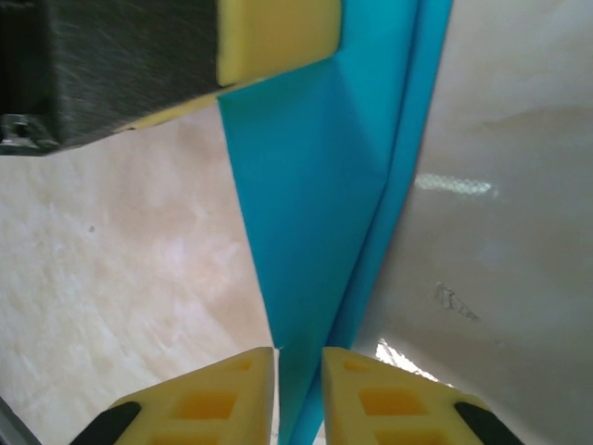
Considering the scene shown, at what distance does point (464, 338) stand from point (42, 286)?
24.9 cm

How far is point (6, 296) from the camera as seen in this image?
0.270 meters

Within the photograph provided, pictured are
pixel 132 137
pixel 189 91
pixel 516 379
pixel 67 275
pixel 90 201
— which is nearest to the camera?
pixel 189 91

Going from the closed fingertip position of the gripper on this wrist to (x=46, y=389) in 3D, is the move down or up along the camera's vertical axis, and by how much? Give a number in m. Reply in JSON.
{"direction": "down", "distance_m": 0.076}

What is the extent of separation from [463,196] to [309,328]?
0.054m

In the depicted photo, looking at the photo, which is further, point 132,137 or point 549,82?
point 132,137

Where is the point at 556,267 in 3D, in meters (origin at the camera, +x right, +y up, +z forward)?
(0.059, -0.009, 0.081)

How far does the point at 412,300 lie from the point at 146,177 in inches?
4.80

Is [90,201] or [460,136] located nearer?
[460,136]

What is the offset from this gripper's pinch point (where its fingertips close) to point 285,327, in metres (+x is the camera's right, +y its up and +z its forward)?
(-0.004, 0.008, 0.006)

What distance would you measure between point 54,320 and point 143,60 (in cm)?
22.7

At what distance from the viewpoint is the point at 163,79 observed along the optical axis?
62mm

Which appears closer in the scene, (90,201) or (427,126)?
(427,126)

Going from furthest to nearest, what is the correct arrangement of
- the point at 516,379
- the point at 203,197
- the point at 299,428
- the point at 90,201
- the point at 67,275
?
the point at 67,275, the point at 90,201, the point at 203,197, the point at 299,428, the point at 516,379

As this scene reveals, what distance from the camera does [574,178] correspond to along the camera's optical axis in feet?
0.256

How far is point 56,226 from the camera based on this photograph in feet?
0.697

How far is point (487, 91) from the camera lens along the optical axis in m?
0.085

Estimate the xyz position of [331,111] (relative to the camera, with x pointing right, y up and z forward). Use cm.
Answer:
(0.9, 3.2, 10.0)

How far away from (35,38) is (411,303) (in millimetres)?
104

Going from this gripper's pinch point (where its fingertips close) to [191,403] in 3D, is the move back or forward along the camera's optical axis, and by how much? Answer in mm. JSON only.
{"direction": "back", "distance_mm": 24}

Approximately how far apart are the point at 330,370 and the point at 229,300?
0.072m

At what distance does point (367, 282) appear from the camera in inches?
4.09

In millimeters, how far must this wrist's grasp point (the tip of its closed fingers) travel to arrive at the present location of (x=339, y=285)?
24

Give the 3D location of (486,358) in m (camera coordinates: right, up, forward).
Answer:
(0.048, -0.033, 0.091)

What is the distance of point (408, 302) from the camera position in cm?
10.1

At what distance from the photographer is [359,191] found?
3.87 inches

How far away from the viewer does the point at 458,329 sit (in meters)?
0.095
